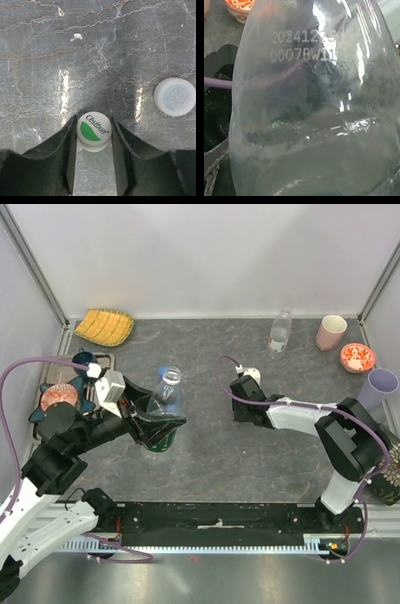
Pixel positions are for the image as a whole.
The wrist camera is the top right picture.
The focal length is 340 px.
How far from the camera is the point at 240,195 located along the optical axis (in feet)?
0.322

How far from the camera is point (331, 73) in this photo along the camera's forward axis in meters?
0.082

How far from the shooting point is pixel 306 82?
82mm

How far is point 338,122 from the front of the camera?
8.2 cm

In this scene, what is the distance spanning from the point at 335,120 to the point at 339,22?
0.024m

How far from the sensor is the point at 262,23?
0.089 metres

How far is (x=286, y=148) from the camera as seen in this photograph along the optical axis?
0.279 ft

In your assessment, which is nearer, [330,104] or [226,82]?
[330,104]

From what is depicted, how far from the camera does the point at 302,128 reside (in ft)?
0.274

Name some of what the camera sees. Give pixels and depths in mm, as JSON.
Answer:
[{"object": "bottle", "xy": [323, 113], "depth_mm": 82}]

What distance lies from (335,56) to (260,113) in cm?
2.4

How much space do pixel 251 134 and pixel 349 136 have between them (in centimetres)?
2.6

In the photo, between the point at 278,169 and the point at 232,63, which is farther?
the point at 232,63

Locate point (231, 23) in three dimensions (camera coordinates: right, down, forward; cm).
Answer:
(-17.2, -18.2, 84.5)

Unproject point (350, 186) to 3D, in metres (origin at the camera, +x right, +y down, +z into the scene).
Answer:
(0.012, 0.022, 0.085)

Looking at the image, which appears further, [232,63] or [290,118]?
[232,63]

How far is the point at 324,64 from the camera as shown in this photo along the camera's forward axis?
3.21 inches
